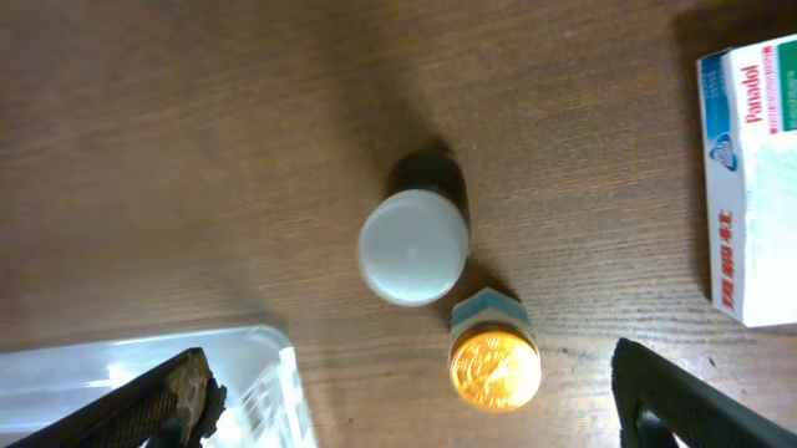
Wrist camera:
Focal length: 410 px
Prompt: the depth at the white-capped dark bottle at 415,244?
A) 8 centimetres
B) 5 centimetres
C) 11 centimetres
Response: C)

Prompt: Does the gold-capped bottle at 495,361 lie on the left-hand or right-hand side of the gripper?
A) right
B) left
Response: A)

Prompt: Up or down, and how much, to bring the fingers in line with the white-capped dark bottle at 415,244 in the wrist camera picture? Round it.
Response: 2 centimetres up

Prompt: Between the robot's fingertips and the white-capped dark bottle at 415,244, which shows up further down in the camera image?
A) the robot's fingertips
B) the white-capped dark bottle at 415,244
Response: A)

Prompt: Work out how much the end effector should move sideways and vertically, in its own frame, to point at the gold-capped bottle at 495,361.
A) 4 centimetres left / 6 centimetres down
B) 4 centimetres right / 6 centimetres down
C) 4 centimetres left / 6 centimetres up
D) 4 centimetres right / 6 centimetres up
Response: B)

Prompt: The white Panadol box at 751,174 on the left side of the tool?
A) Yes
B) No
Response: B)

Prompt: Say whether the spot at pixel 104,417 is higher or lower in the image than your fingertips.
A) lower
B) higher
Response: A)

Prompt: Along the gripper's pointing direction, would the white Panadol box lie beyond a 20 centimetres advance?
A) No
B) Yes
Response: A)

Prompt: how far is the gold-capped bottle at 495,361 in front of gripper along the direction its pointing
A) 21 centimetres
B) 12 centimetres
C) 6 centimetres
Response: C)

